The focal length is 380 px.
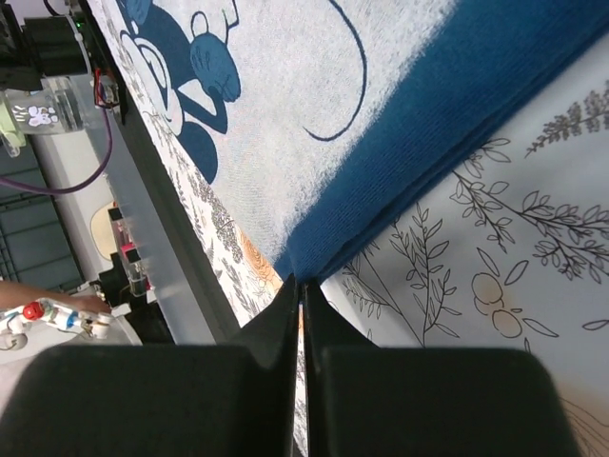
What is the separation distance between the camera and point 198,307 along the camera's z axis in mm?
441

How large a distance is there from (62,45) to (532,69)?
493 millimetres

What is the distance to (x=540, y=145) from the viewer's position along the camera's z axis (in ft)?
0.259

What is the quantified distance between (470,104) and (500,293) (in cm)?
5.1

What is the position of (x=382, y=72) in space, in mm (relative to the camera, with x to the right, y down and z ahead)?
(19, -39, 92)

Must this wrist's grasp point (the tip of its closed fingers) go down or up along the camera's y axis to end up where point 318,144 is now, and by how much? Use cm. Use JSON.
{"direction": "up", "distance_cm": 4.7}

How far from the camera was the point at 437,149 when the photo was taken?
9.0cm

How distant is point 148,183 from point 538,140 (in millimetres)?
439

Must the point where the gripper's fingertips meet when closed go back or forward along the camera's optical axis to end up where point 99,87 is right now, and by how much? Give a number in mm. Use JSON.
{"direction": "forward", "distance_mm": 292}

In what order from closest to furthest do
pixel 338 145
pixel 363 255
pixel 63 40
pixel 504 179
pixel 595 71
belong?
pixel 595 71 → pixel 504 179 → pixel 338 145 → pixel 363 255 → pixel 63 40

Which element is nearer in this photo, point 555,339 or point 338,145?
point 555,339

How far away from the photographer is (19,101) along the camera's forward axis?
0.748 meters

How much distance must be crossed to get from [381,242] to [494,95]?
6.5cm

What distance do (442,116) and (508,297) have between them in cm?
5.0

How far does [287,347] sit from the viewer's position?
0.258 feet

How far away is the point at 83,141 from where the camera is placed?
7.512ft

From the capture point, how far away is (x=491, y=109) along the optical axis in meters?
0.079

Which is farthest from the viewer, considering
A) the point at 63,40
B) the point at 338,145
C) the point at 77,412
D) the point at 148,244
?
the point at 148,244

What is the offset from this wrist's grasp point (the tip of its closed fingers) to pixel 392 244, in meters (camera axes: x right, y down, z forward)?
(0.031, -0.015, -0.022)

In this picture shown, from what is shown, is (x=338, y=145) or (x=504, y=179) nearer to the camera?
(x=504, y=179)

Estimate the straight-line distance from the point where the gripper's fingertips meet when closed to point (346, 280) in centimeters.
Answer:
2.1

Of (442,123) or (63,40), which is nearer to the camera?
(442,123)

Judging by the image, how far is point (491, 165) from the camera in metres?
0.089

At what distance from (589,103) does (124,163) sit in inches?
23.32

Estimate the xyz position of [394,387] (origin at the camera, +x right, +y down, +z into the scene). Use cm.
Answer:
(0.8, 1.3, 3.1)

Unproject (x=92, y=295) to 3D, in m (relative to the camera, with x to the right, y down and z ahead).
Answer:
(-0.589, 0.175, 1.030)

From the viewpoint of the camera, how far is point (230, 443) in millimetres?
33
